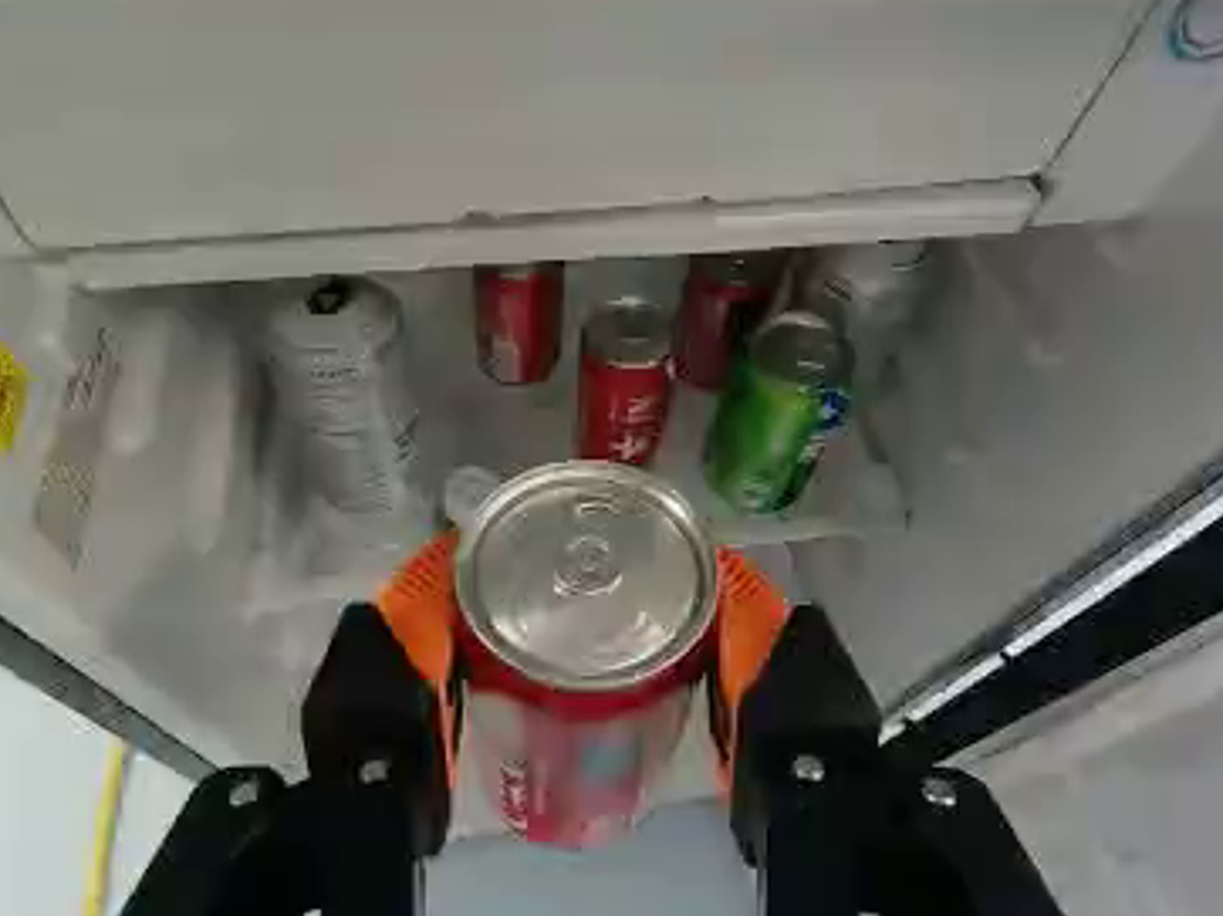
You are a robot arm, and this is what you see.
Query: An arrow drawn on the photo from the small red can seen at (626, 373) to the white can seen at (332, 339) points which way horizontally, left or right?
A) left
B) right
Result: A
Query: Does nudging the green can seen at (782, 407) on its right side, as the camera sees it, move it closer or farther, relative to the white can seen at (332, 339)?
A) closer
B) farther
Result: A
